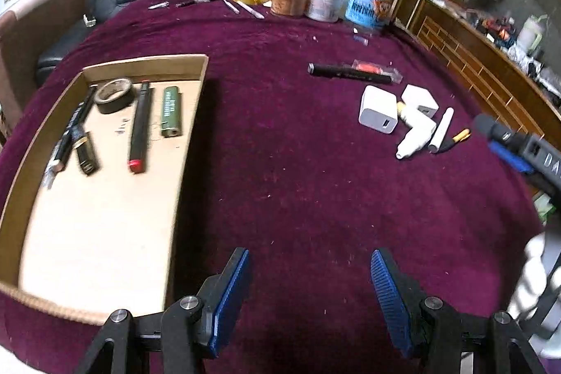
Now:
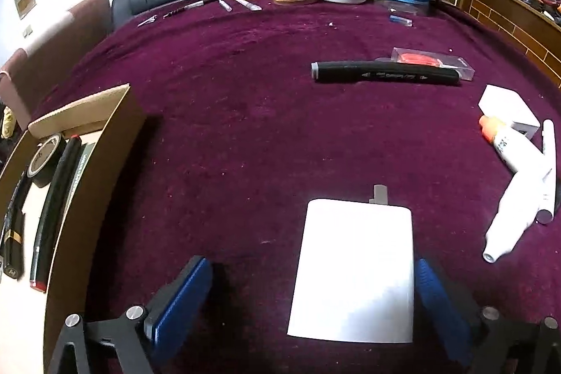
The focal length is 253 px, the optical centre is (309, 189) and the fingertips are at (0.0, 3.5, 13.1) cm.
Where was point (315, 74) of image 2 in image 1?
[311, 70]
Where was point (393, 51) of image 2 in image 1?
[353, 61]
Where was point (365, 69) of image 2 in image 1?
[338, 71]
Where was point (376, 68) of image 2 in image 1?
[345, 71]
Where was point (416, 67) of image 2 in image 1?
[367, 73]
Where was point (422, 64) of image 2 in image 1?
[370, 71]
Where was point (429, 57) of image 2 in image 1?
[375, 67]
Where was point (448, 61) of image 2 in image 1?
[386, 70]
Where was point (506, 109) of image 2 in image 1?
[417, 99]
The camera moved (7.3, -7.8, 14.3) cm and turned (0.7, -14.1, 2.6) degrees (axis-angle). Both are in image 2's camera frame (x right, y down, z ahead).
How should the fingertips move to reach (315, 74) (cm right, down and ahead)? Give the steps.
In image 1: (311, 70)
Lens distortion: small
With the camera's turn undone = (311, 70) rotated by (-0.7, 14.1, -2.6) degrees = (369, 69)
Parallax in x = 369 − 315 = 54 px
Pixels from centre = 369 − 309 = 60 px
Depth = (focal length × move right − pixels from centre × move ahead) / parallax = (253 × 7.3 − 60 × 14.3) / 54 = (1846.9 − 858) / 54 = 988.9 / 54 = 18.3 cm
Right of the camera ≈ 0.5 cm
Down from the camera ≈ -9.0 cm
Offset = (right, down, depth) − fingertips = (0.5, -9.0, 18.3) − (0.0, 3.5, 13.1) = (0.5, -12.5, 5.2) cm
Between the fingers? no
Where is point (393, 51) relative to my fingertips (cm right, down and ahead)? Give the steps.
In image 1: (353, 61)
Lens distortion: too large to triangulate
Estimated depth ≈ 21.4 cm
Right of the camera ≈ 8.3 cm
Down from the camera ≈ -13.8 cm
Offset = (right, down, depth) − fingertips = (8.3, -13.8, 21.4) − (0.0, 3.5, 13.1) = (8.3, -17.3, 8.3) cm
Between the fingers? no
